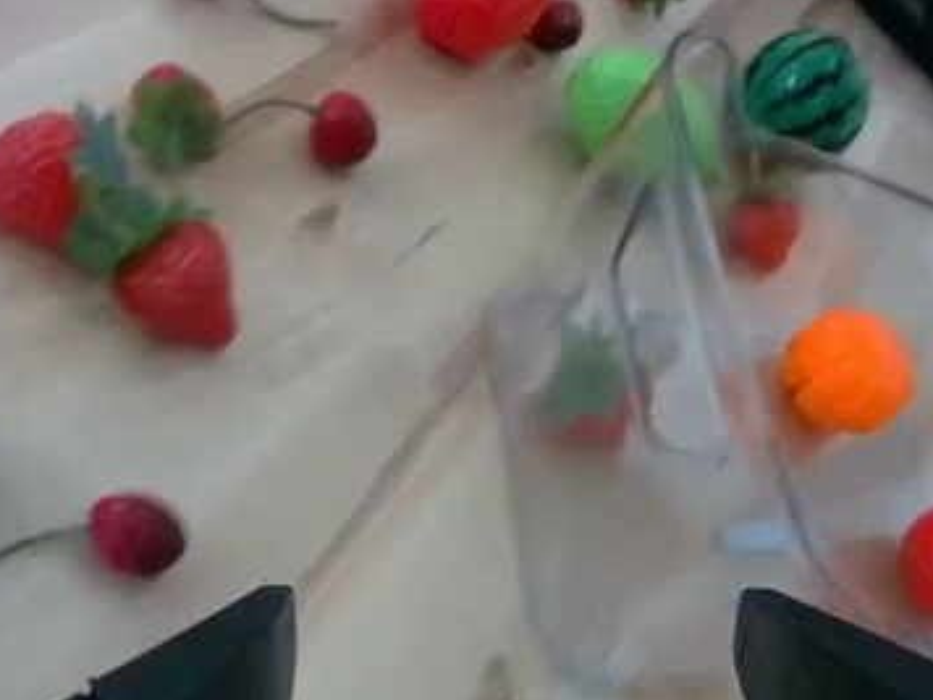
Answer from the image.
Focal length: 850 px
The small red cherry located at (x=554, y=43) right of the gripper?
Yes

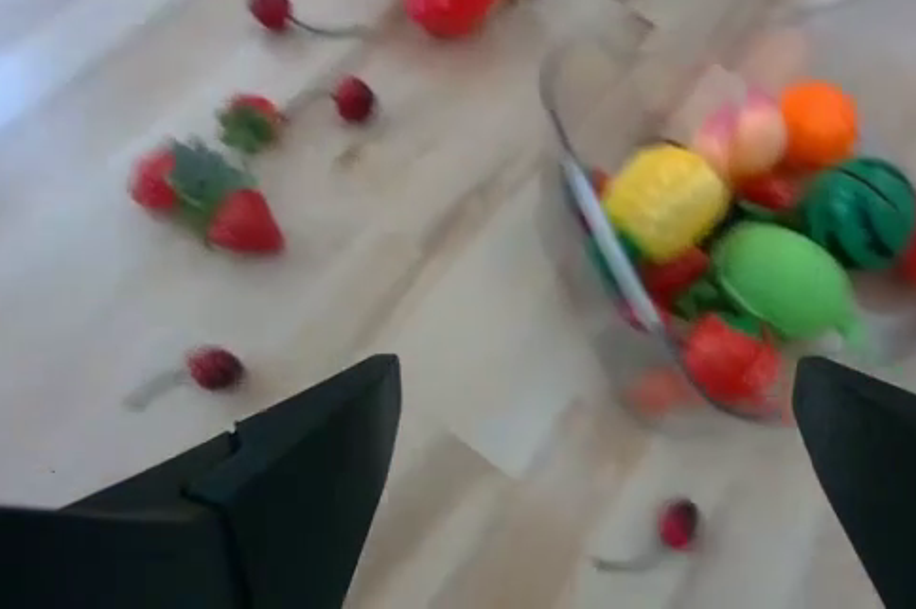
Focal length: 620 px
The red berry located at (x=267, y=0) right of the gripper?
No

